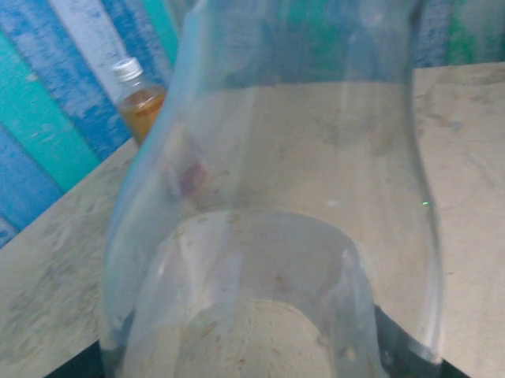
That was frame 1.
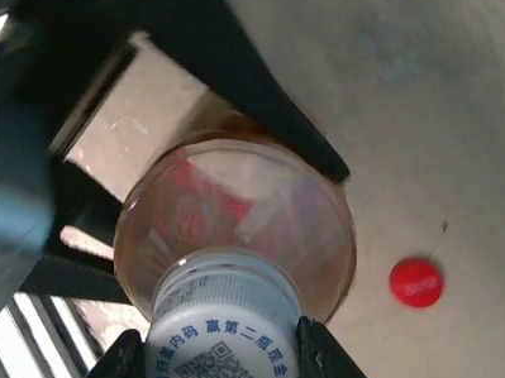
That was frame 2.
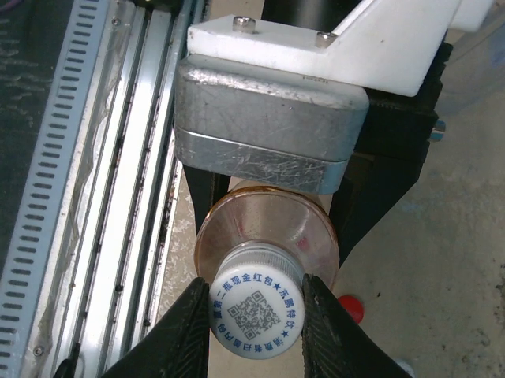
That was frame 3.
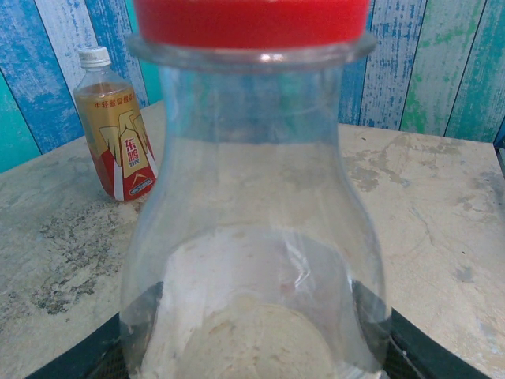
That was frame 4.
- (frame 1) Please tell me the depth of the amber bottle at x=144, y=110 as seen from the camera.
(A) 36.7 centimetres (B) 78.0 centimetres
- (A) 36.7 centimetres
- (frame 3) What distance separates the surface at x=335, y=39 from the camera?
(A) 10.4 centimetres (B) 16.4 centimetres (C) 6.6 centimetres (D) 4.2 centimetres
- (C) 6.6 centimetres
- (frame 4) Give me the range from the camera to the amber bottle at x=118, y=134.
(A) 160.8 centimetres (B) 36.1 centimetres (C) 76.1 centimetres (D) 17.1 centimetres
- (B) 36.1 centimetres
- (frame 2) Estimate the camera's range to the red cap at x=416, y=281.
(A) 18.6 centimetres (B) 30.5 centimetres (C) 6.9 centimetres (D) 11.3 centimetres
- (B) 30.5 centimetres
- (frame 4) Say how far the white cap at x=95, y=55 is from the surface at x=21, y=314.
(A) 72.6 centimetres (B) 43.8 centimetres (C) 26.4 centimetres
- (C) 26.4 centimetres
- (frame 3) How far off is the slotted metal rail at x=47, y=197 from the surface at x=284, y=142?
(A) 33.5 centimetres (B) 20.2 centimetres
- (A) 33.5 centimetres
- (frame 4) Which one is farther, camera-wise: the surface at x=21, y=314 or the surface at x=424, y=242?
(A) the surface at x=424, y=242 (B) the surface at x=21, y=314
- (A) the surface at x=424, y=242
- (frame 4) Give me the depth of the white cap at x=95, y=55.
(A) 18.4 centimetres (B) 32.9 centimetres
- (B) 32.9 centimetres
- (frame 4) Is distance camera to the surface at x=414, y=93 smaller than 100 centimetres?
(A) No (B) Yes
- (B) Yes
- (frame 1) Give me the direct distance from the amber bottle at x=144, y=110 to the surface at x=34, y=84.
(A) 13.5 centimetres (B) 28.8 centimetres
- (B) 28.8 centimetres
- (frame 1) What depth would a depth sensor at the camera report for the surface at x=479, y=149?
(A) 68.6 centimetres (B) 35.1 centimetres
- (B) 35.1 centimetres
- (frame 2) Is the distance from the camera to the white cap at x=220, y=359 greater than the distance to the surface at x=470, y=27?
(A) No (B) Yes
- (A) No
